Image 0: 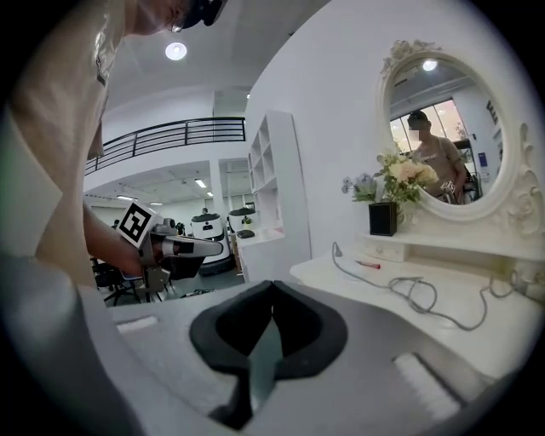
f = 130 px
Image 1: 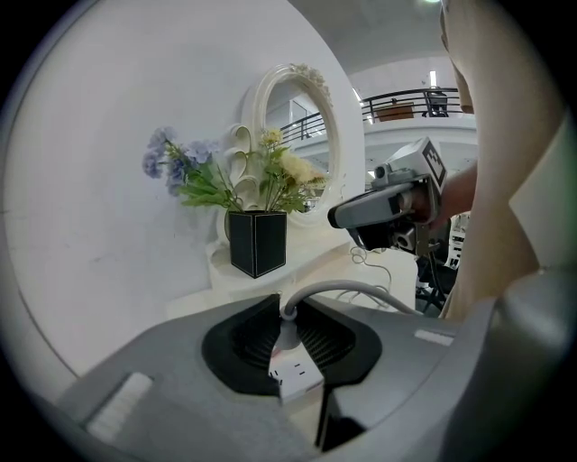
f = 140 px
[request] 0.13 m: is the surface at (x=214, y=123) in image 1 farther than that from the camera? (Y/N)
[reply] Y
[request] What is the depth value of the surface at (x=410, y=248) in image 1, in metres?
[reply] 0.15 m
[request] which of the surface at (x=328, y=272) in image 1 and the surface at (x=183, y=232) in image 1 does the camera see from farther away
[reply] the surface at (x=328, y=272) in image 1
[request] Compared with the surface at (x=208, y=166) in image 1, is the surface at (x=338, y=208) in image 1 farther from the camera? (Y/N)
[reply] N
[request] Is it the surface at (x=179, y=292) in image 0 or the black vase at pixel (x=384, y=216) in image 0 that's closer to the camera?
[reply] the black vase at pixel (x=384, y=216) in image 0
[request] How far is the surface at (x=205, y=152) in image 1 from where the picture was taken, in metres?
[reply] 0.19 m
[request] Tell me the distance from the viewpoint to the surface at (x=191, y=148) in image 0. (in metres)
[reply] 2.67 m
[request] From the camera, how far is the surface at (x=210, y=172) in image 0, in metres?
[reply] 2.84 m
